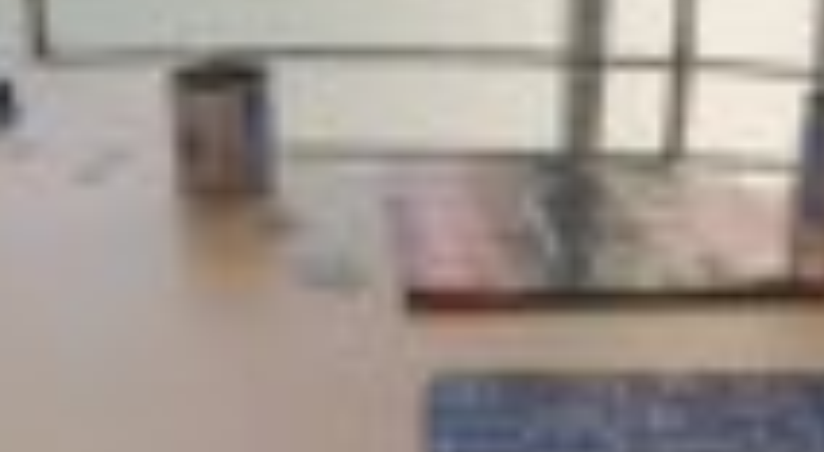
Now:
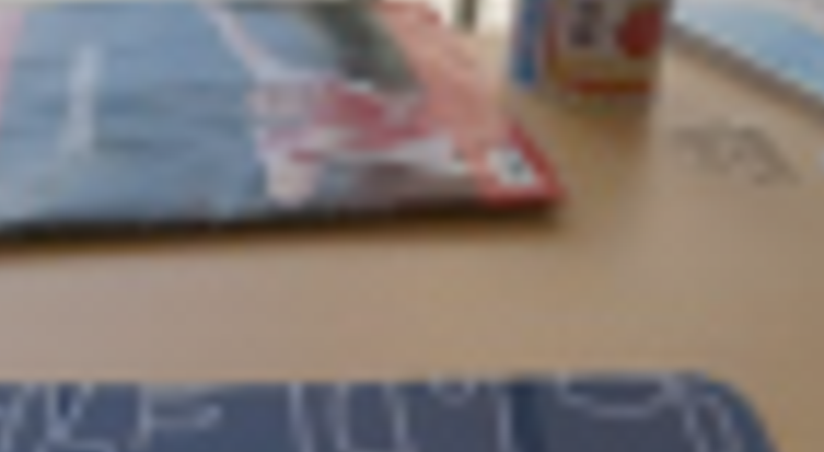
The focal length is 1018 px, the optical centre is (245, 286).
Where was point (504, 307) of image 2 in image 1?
out of view
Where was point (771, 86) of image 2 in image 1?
out of view
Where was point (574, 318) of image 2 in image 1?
out of view
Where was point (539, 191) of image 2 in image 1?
out of view
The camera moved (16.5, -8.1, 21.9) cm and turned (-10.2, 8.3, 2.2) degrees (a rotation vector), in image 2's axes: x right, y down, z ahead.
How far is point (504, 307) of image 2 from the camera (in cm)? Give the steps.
In image 1: out of view, so can't triangulate
Estimated depth ~ 32.5 cm
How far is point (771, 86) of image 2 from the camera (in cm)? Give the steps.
In image 1: out of view, so can't triangulate
Estimated depth ~ 45.4 cm
